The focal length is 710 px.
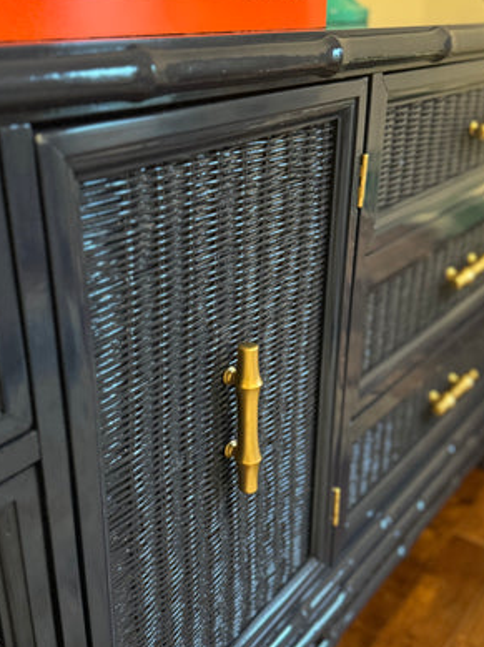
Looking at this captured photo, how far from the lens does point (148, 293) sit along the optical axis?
0.53m

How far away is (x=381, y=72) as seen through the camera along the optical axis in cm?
74

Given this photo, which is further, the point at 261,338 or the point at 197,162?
the point at 261,338

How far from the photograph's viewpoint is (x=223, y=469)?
0.67 metres

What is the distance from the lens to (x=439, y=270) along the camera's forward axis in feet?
3.43

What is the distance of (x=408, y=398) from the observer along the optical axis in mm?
1068

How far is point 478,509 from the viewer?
149cm

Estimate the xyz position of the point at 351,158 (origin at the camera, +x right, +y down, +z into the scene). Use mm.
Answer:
(110, -166, 730)

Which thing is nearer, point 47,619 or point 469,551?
point 47,619

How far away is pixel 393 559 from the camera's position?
1.10 m

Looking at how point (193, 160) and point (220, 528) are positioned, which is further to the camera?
point (220, 528)

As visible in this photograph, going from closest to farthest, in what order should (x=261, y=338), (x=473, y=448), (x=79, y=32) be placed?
(x=79, y=32) → (x=261, y=338) → (x=473, y=448)

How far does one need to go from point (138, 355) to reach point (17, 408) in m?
0.12

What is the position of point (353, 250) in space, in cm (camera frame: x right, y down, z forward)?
(12, -8, 78)

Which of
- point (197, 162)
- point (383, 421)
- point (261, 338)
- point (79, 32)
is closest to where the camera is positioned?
point (79, 32)

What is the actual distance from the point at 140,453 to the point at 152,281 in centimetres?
14

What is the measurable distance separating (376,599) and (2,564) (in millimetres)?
924

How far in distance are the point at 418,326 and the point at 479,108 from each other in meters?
0.31

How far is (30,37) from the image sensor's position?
441mm

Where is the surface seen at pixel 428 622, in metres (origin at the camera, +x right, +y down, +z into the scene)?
(0.31, 0.50, 1.19)

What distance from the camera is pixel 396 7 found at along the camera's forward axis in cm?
183

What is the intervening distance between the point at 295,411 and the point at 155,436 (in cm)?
24

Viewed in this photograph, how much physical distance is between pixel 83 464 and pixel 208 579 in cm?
26
